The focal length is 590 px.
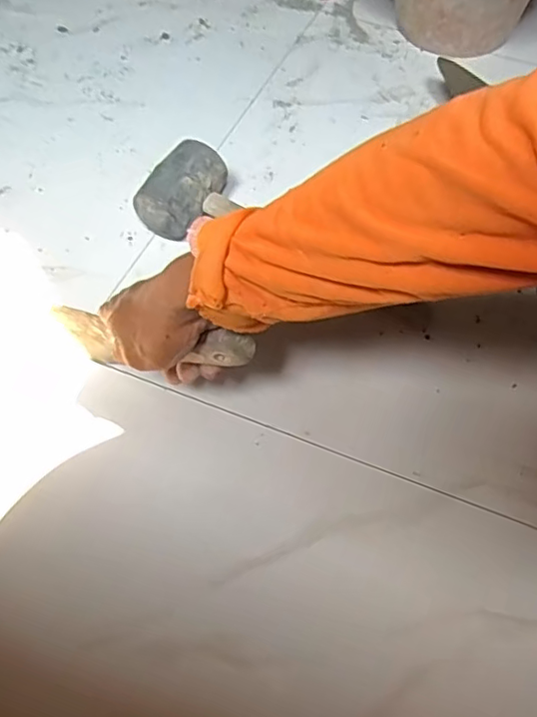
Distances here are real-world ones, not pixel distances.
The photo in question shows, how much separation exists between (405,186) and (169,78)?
60.0cm

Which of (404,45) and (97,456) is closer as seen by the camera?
(97,456)

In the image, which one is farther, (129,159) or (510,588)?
(129,159)

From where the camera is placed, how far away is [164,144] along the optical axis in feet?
2.244

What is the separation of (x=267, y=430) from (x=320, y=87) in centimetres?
46.6

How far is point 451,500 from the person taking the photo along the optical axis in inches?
17.53

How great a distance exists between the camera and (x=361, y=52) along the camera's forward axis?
2.548 feet

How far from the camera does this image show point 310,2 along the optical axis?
84.0 centimetres

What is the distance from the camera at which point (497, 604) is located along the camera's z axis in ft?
1.325

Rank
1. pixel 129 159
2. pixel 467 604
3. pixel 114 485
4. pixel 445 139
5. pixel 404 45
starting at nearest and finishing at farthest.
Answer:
pixel 445 139 → pixel 467 604 → pixel 114 485 → pixel 129 159 → pixel 404 45

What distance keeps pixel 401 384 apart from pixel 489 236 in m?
0.264

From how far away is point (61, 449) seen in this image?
48.9 cm

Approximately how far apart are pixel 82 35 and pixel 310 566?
752mm

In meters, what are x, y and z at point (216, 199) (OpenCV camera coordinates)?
(-0.049, -0.154, 0.580)

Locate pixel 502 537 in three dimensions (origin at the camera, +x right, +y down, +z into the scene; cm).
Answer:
(17.8, 13.6, 42.8)

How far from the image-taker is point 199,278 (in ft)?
1.092

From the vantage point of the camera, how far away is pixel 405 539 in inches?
17.03

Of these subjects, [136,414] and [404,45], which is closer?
[136,414]

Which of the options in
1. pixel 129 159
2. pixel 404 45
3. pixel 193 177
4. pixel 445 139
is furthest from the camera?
pixel 404 45

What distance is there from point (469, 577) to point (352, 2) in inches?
31.34

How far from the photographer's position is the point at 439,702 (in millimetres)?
378

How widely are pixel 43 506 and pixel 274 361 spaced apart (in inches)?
8.46

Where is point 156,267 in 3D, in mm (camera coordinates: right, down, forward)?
(-108, -89, 591)
